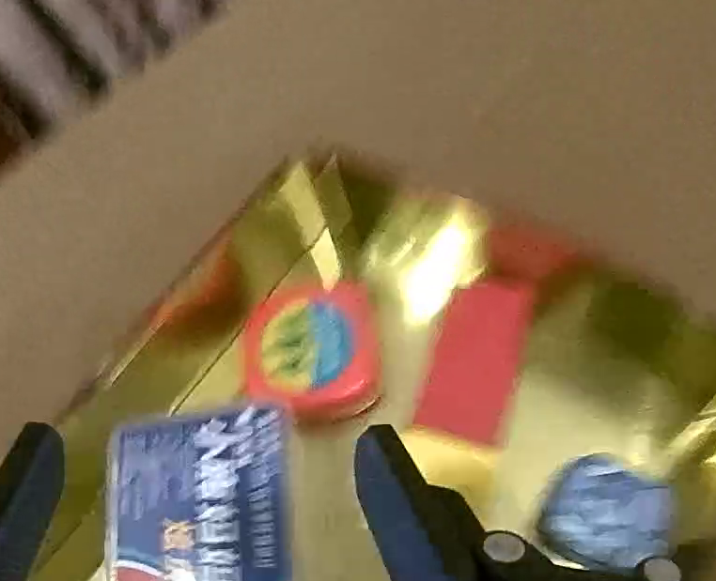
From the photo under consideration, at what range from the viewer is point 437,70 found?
0.322m

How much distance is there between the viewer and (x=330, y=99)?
1.069 ft

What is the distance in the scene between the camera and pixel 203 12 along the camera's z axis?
77.8 centimetres

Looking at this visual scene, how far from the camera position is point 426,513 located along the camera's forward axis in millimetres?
89

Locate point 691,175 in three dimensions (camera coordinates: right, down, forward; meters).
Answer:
(0.160, -0.050, 0.235)

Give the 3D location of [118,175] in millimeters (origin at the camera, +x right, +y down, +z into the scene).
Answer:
(-142, -70, 321)

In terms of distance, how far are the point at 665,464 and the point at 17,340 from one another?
29.4 centimetres

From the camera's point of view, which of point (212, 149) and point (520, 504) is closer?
point (520, 504)

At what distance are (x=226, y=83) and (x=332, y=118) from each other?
96 millimetres

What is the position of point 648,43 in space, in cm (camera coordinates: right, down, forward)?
(18.6, -14.3, 29.8)

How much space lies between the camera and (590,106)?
0.277 m

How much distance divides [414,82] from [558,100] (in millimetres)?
85

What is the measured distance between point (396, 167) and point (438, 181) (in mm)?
24

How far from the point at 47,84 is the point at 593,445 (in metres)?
0.760

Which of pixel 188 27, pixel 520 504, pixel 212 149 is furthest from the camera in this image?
pixel 188 27

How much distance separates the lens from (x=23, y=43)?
611 mm

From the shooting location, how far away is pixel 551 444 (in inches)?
7.18

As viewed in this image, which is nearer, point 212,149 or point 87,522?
point 87,522

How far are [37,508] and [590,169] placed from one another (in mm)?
253

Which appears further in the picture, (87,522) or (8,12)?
(8,12)

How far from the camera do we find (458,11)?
360mm

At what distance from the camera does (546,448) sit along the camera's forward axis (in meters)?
0.182

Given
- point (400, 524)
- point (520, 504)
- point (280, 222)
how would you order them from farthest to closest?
point (280, 222) > point (520, 504) > point (400, 524)
